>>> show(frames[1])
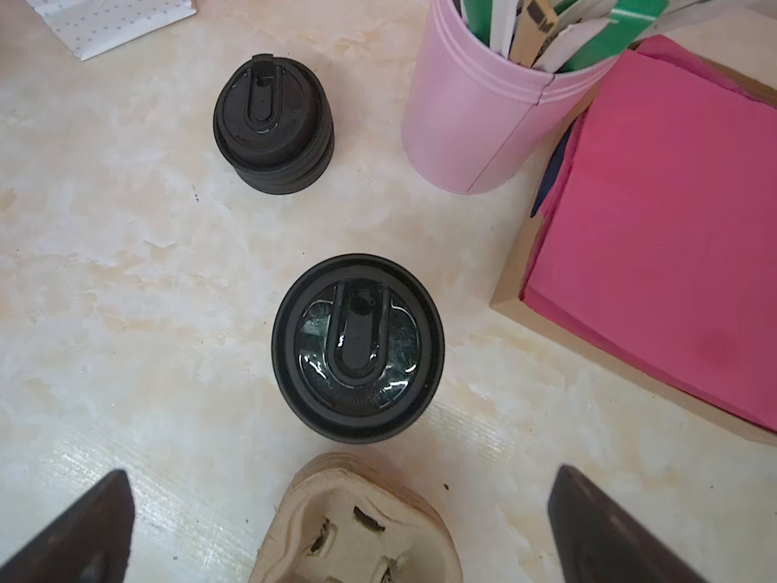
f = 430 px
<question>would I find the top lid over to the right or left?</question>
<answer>Left.</answer>
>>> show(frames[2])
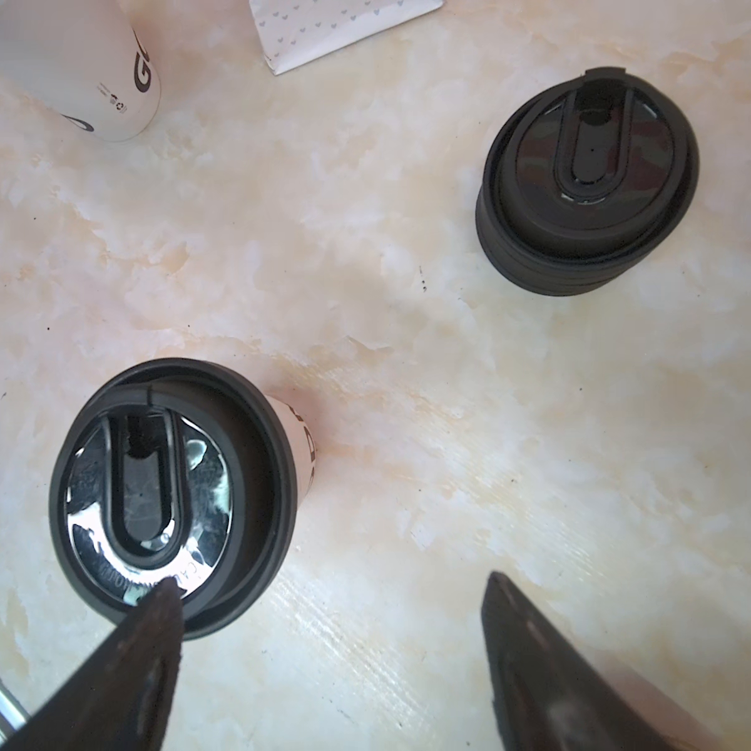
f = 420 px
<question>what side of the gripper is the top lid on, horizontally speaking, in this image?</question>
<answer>Right.</answer>
